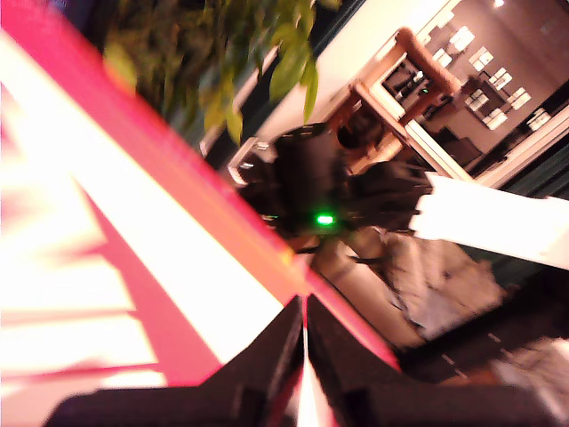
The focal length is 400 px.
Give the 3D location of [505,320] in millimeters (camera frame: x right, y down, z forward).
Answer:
(254, 120, 488)

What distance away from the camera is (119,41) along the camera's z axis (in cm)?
52.2

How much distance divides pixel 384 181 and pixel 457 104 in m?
2.545

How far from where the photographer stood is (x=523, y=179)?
2.594 metres

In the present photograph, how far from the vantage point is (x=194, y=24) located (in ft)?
1.973

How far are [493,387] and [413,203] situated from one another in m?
0.357

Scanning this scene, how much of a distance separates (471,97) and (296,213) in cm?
258.3

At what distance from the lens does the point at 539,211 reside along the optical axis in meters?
0.407

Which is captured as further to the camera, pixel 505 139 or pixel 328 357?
pixel 505 139

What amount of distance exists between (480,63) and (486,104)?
0.257 m

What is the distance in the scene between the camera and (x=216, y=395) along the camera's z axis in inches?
2.25

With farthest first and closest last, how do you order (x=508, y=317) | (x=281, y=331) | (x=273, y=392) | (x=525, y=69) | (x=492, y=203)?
(x=525, y=69) > (x=508, y=317) > (x=492, y=203) > (x=281, y=331) > (x=273, y=392)

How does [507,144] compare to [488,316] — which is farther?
[507,144]

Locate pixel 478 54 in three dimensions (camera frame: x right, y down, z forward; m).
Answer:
(1.146, -1.042, 2.519)

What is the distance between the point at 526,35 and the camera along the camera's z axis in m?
2.434

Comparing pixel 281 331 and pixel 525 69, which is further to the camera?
pixel 525 69

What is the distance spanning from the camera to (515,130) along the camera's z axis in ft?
8.584

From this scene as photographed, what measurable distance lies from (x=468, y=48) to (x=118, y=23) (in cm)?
252.2

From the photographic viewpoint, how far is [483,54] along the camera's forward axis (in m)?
2.514

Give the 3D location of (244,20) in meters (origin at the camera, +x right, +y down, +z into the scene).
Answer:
(-0.083, -0.336, 0.675)

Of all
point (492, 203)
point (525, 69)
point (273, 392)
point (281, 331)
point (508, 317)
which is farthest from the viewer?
point (525, 69)

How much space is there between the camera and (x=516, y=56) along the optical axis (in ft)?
8.154

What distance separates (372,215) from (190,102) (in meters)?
0.431
